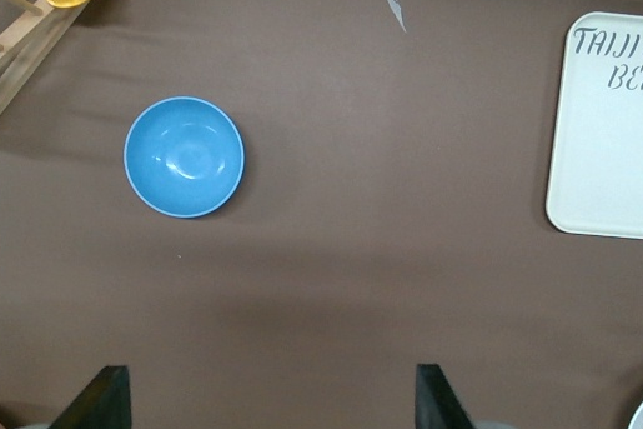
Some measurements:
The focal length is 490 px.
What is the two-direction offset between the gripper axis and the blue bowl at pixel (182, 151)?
Left by 0.135 m, then up by 0.074 m.
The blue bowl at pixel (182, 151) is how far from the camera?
~0.572 m.
